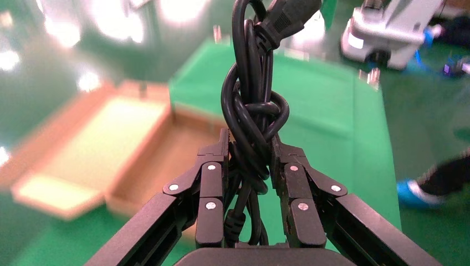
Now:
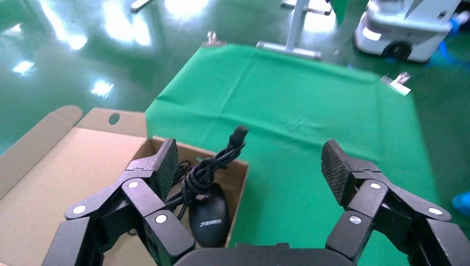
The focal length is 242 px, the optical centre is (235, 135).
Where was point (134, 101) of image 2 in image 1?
hidden
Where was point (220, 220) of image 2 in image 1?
hidden
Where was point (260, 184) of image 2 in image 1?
hidden
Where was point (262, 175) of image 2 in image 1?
hidden
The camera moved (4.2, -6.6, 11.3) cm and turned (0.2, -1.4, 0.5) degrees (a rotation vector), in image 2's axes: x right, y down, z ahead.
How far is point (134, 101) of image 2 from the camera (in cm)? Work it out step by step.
In image 1: hidden, so can't triangulate
Depth ≈ 160.3 cm
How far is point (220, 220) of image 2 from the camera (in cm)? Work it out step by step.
In image 1: hidden, so can't triangulate
Depth ≈ 34.7 cm
